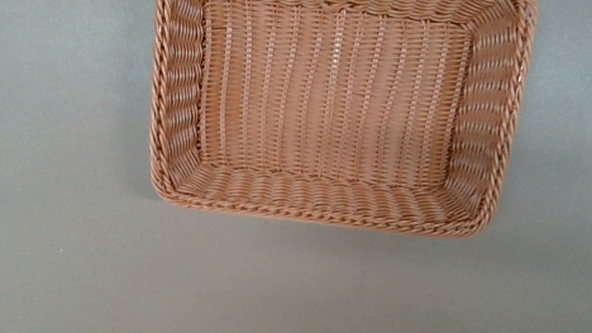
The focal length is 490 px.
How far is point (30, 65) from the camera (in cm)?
51.6
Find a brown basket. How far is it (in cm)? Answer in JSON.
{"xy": [333, 87], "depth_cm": 51.6}
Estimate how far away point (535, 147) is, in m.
0.537
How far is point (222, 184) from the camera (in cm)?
51.7
